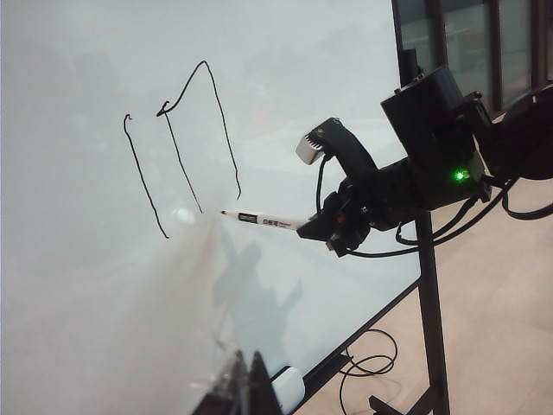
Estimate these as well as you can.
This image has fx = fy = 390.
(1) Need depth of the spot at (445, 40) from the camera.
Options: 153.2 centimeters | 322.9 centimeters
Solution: 322.9 centimeters
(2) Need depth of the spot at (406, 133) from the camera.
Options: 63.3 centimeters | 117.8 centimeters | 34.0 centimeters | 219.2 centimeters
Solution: 34.0 centimeters
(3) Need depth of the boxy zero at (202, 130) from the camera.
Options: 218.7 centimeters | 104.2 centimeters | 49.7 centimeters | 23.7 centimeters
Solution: 49.7 centimeters
